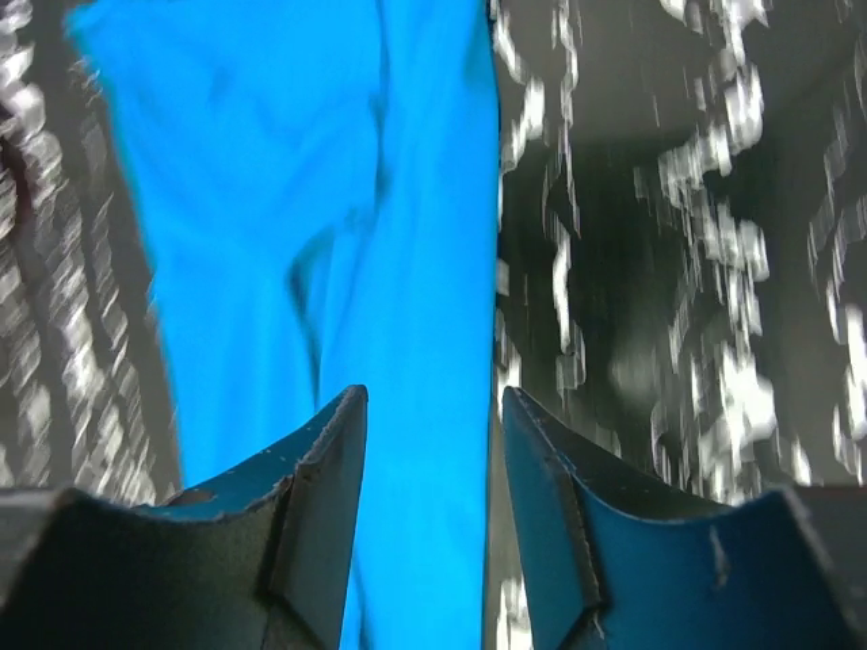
1. If the gripper moves 3.4in in the direction it points, is it still short of the blue fabric at (308, 142), or not? (yes/no)
Yes
2. Identify whether the blue fabric at (308, 142) is left or right of the gripper in the image. Tell me briefly.
Relative to my fingers, the blue fabric at (308, 142) is on my left.
